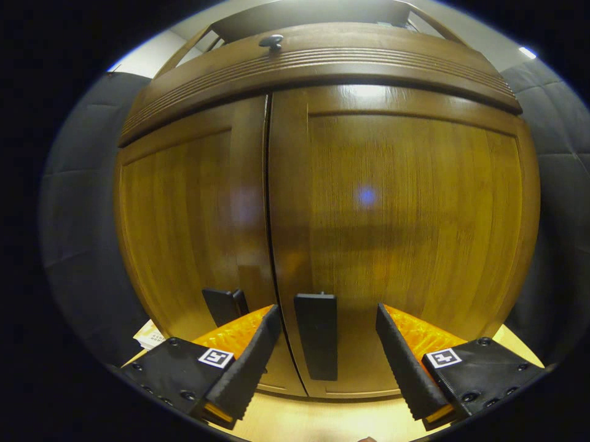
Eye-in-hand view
Looking at this photo, what's the depth of pixel [426, 277]?
Options: 14 cm | 10 cm
=> 14 cm
Not the pixel distance, the real one: how far is pixel [165, 263] from pixel [426, 277]?
Options: 53 cm | 29 cm
=> 29 cm
Give the depth of pixel [165, 263] relative to the camera.
Options: 85 cm | 42 cm | 20 cm
=> 20 cm
Can you estimate how far pixel [471, 116] is from pixel [209, 155]?
Options: 13 cm | 7 cm | 47 cm | 24 cm
=> 24 cm
If you measured straight from pixel [295, 209] to pixel [302, 78] with a ruler, what would you get?
Options: 13 cm | 7 cm
=> 13 cm
Report the depth value at pixel [209, 155].
Options: 12 cm | 16 cm
=> 16 cm
